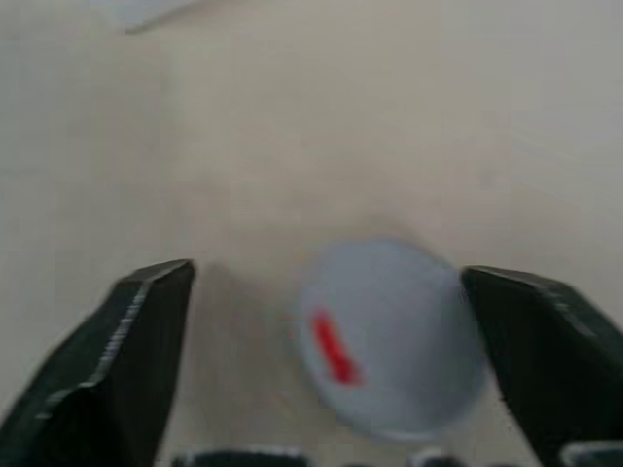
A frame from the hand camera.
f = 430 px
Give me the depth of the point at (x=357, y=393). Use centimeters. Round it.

I'd estimate 9 centimeters.

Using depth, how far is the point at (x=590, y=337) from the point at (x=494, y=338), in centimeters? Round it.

Estimated: 2 centimeters.

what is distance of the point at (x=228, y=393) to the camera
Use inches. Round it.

It's roughly 4 inches from the lens.

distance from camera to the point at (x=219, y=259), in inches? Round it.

That's 4 inches.

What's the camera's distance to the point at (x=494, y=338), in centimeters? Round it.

About 9 centimeters.

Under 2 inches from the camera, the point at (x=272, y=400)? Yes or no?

no

